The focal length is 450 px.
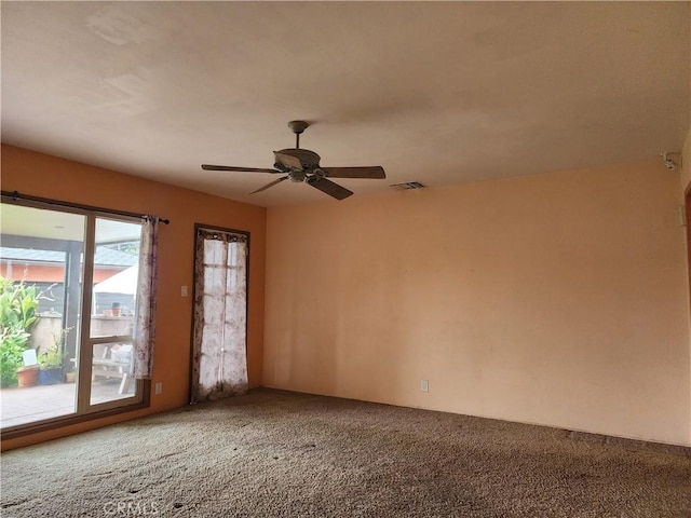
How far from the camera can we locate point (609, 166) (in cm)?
417

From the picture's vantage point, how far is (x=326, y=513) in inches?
102

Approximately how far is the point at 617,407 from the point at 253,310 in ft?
14.0

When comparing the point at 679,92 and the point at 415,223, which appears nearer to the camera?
the point at 679,92

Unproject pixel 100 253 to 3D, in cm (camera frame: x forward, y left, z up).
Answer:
(438, 237, 6)

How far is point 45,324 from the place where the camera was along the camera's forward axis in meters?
3.99

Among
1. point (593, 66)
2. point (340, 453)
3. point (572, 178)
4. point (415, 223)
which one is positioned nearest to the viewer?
point (593, 66)

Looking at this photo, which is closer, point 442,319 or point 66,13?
point 66,13

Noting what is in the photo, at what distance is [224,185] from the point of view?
16.4 ft

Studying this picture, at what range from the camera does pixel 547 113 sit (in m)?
3.01

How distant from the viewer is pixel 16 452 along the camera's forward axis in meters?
3.54

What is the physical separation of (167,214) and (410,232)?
2732mm

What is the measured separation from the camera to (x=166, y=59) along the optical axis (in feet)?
7.67

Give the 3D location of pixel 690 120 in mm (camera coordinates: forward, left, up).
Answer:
(3066, -2339, 941)

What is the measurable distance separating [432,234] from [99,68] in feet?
11.8

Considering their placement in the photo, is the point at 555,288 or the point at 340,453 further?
the point at 555,288

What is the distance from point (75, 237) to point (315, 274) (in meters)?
2.76

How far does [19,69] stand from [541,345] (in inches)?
180

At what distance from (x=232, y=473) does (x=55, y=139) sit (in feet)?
9.43

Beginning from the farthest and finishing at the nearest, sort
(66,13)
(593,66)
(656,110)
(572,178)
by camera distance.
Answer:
1. (572,178)
2. (656,110)
3. (593,66)
4. (66,13)

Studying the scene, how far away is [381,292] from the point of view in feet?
17.7

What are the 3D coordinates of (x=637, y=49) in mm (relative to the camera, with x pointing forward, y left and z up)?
(2209, -1427, 1026)

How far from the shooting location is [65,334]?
13.5ft
